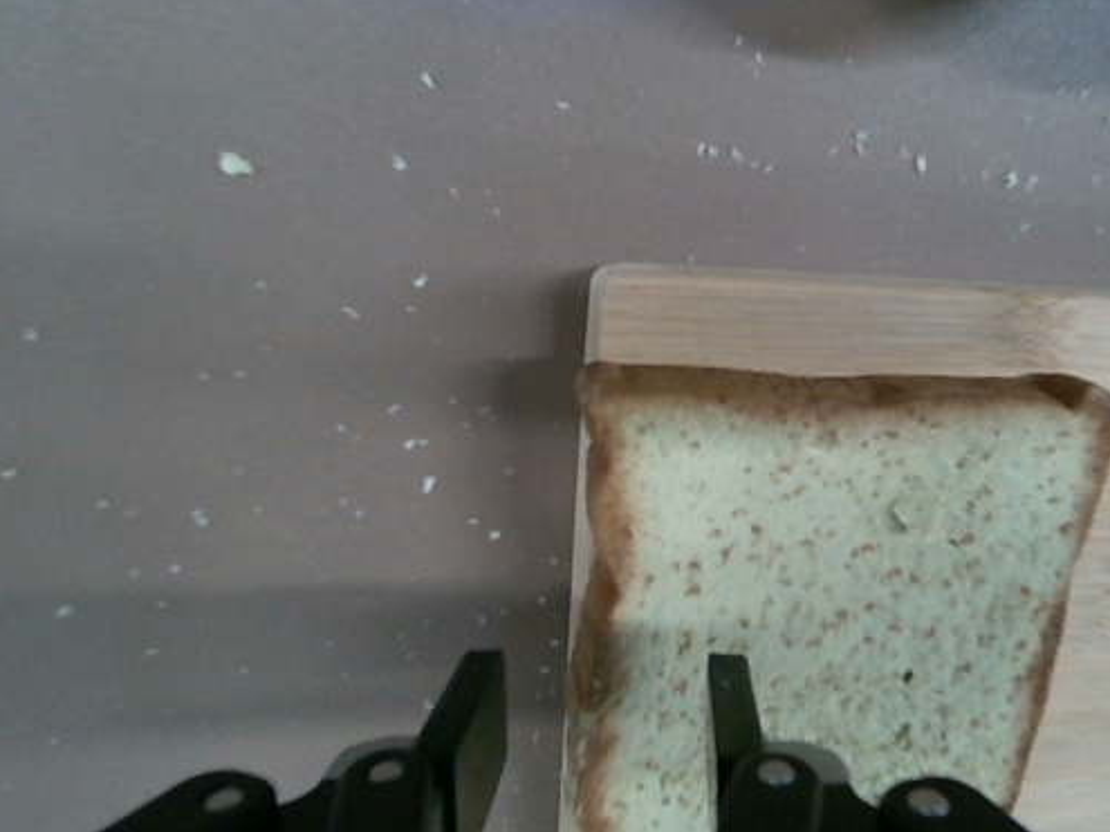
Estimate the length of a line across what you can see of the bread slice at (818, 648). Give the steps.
Real span: about 10.9 cm
Endpoints: (577, 642), (1055, 654)
Span in pixels = sqrt((1055 - 577)^2 + (654 - 642)^2) = 478 px
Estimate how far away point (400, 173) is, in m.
0.173
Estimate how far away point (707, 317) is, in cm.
18.2
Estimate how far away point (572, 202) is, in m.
0.182
